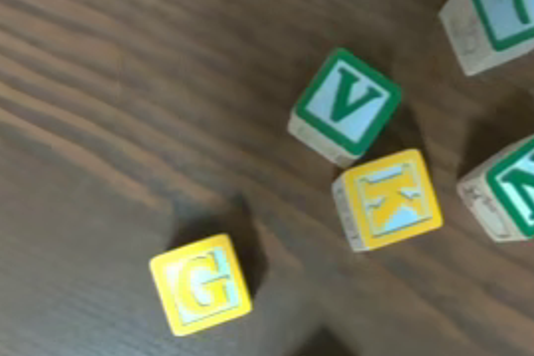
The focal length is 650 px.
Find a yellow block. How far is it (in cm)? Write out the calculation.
Pixel: (199, 283)
Endpoints: (187, 245), (214, 326)
Apparent size = √((214 - 187)² + (326 - 245)²) = 85 px
Physical size ≈ 3.1 cm
Depth = focal length · physical size / apparent size = 650 · 3.1 / 85 = 23.7 cm
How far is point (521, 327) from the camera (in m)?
0.26
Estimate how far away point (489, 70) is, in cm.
26.5
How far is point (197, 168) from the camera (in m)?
0.26
